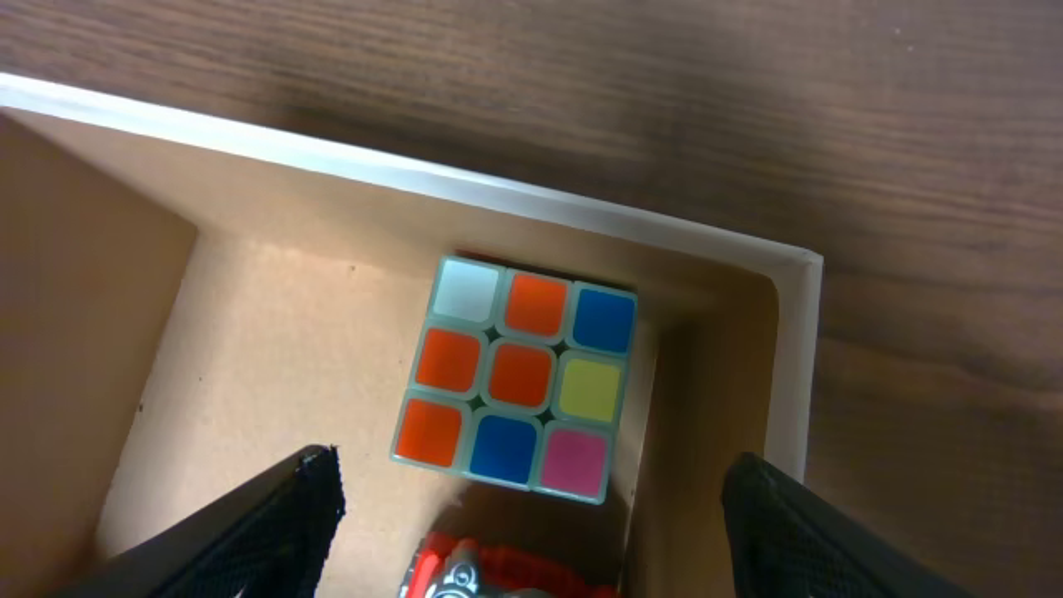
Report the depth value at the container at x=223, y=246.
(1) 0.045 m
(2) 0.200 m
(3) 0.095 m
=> 2
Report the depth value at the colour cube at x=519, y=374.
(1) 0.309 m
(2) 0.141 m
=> 2
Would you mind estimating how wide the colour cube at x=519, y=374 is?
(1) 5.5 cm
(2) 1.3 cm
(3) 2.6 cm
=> 1
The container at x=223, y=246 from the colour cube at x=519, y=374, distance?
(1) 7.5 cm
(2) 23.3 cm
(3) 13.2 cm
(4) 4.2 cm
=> 3
